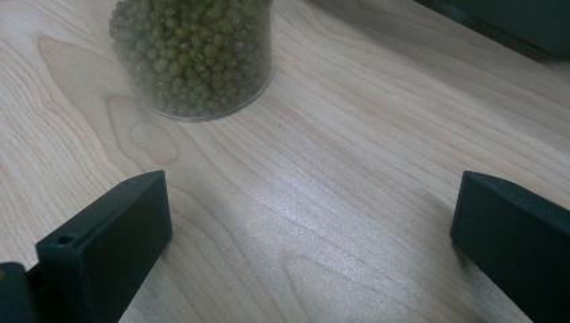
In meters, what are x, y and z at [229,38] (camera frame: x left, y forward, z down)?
(0.017, 0.093, -0.040)

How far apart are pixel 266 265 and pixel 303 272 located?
0.011 m

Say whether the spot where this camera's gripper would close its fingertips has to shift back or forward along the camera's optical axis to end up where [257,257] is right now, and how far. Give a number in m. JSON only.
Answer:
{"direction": "back", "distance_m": 0.021}

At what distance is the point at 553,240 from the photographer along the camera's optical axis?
5.7 cm

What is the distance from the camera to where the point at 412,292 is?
86 mm

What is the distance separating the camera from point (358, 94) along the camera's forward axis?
0.120m

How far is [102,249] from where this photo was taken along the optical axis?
0.186 feet

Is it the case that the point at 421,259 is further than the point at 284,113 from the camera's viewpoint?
No

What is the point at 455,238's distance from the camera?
0.284ft

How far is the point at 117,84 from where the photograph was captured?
4.97 inches

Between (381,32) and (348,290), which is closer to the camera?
(348,290)

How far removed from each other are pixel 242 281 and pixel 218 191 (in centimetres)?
3.1

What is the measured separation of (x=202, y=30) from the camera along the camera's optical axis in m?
0.087

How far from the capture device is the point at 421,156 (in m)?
0.106

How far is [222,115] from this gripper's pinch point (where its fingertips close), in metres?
0.043

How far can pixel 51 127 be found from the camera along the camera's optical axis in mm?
117

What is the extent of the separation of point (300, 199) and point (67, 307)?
6.7cm

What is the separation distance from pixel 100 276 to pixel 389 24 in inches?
5.84

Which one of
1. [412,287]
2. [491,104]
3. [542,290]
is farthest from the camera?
[491,104]

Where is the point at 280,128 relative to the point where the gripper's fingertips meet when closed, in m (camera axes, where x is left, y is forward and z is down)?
(0.010, 0.001, -0.021)

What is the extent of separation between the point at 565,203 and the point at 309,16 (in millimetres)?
126

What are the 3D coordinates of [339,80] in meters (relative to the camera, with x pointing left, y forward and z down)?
(-0.024, 0.124, -0.035)

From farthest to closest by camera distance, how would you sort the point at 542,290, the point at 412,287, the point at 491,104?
the point at 491,104, the point at 412,287, the point at 542,290

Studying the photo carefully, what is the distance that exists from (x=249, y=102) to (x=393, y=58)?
0.220 feet

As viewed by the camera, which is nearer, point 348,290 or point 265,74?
point 348,290

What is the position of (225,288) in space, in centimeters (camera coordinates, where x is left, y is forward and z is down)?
(1.8, 8.8, 3.8)

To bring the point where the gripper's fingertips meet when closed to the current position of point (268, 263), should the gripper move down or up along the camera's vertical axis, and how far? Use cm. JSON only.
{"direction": "down", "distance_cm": 2.3}
